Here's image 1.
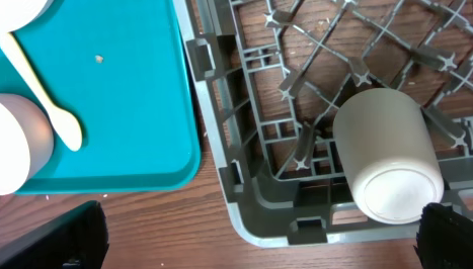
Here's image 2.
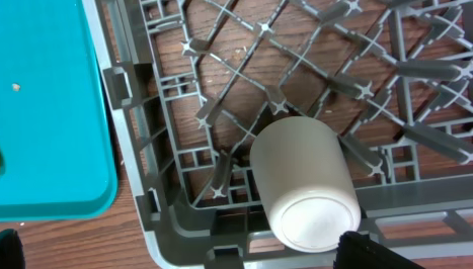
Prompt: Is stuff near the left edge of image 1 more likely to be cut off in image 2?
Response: Yes

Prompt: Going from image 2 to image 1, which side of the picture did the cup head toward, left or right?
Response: Right

